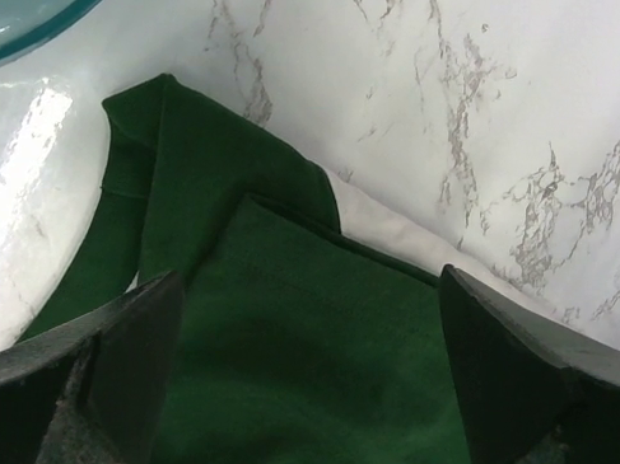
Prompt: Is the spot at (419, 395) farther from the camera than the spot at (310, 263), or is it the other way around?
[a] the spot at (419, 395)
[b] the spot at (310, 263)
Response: a

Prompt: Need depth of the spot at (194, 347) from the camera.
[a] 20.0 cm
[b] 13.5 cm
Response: a

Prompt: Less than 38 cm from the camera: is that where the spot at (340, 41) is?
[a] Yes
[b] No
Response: a

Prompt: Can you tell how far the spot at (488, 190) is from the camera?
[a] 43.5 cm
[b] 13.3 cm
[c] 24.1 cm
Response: c

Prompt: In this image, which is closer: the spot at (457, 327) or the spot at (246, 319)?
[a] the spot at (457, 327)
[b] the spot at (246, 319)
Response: a

